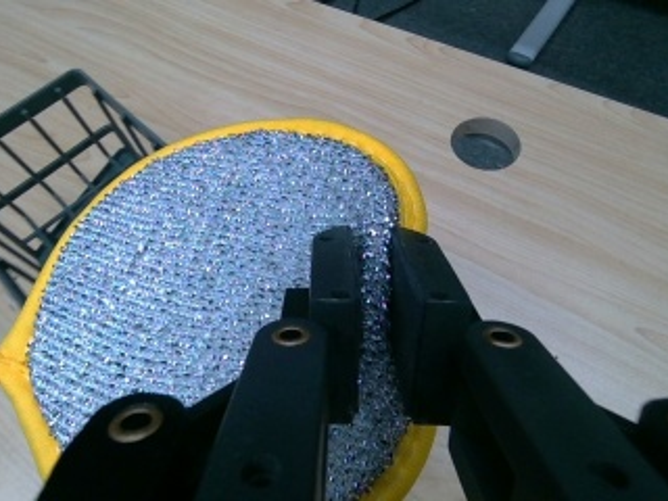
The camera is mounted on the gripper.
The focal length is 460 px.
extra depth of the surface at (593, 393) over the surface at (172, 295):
0.123 m.
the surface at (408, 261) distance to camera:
0.091 m.
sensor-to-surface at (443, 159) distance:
0.326 m.
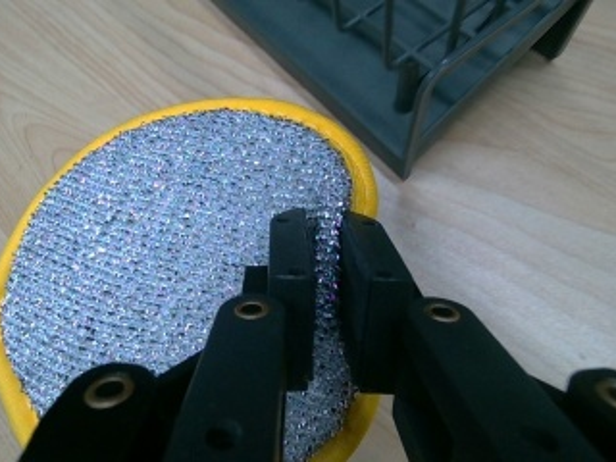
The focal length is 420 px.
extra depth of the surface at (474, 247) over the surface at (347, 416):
0.080 m.
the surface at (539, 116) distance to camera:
0.187 m.
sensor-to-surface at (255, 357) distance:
0.061 m.
